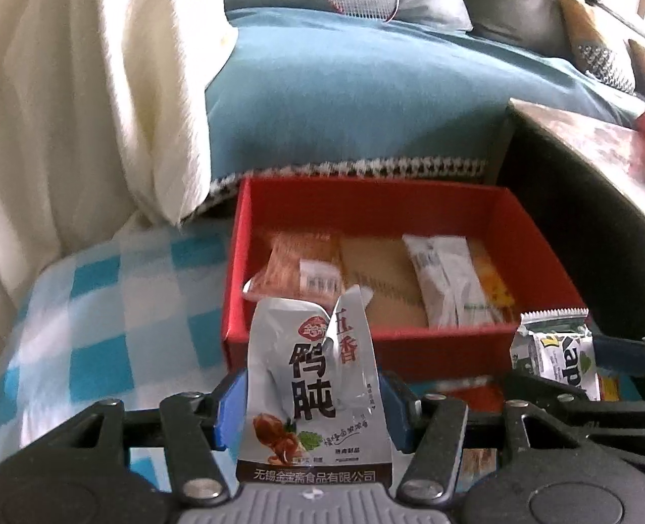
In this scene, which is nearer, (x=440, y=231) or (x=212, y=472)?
(x=212, y=472)

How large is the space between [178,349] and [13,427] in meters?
0.160

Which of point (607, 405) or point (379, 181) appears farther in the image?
point (379, 181)

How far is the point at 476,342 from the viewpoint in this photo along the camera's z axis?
0.236 meters

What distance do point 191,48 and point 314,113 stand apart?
0.128 metres

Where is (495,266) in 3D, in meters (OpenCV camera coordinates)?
(0.188, 0.002, 0.378)

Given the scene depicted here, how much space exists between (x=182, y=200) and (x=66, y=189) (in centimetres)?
13.2

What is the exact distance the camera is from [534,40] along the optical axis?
3.038ft

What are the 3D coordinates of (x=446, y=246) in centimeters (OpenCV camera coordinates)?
(12.2, -1.7, 35.4)

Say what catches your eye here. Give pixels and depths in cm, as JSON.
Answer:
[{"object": "white throw", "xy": [72, 90], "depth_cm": 23.4}, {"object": "red box", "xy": [531, 247], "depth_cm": 32.6}, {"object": "blue blanket", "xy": [359, 101], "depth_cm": 33.9}, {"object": "silver snack pouch", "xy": [314, 382], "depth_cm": 13.9}]

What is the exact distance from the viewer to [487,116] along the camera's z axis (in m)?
0.392

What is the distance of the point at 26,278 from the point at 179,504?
0.421 metres

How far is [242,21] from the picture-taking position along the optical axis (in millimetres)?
559

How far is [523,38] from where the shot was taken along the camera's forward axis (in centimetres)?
92.2

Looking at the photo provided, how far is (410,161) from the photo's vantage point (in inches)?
15.02

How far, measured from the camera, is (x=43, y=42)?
0.648 ft

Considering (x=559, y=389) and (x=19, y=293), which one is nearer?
(x=559, y=389)

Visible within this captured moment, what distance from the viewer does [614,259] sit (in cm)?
29.3
